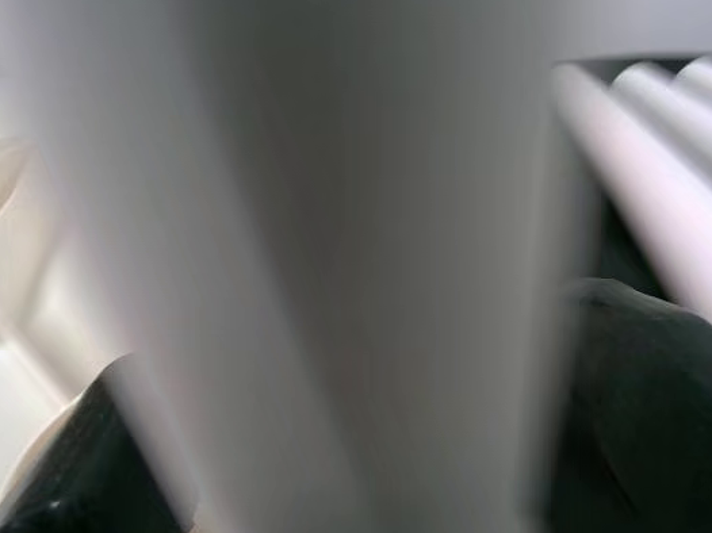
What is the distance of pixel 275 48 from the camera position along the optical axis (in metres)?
0.064

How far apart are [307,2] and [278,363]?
46 mm

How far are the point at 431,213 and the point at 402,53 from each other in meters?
0.021

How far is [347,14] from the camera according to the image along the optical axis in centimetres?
6.5

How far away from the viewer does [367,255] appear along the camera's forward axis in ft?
0.237

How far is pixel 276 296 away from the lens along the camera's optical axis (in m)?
0.073

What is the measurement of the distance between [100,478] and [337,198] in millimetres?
44

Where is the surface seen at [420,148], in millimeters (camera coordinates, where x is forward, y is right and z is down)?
(73, 8, -16)

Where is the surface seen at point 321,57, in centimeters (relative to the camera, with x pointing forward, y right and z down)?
(6.5, -0.4, -2.5)

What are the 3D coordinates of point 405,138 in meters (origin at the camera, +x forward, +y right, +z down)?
(0.072, 0.006, -0.017)

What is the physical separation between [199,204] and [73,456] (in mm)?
33

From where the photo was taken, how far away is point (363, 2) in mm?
67

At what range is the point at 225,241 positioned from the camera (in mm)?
72

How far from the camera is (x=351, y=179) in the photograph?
0.227 ft

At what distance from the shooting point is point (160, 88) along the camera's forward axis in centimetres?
6.2

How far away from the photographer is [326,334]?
0.245 ft
